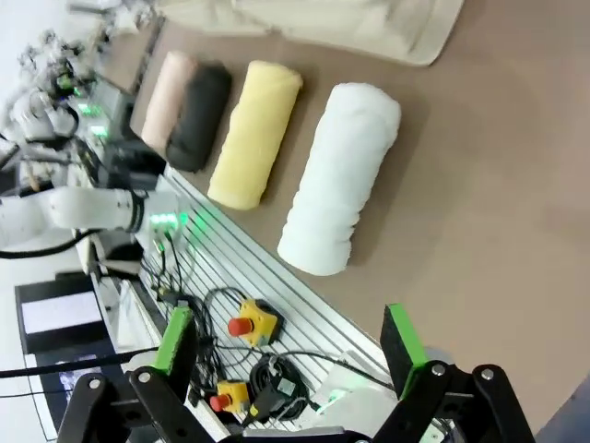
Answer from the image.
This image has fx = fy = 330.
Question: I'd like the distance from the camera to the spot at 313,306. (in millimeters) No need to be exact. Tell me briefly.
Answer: Looks like 622 mm.

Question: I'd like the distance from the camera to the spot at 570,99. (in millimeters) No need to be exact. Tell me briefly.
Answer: Looks like 226 mm.

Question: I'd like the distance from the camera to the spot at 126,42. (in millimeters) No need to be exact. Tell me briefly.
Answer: Looks like 1701 mm.

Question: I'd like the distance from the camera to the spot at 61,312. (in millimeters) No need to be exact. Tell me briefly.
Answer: Looks like 974 mm.

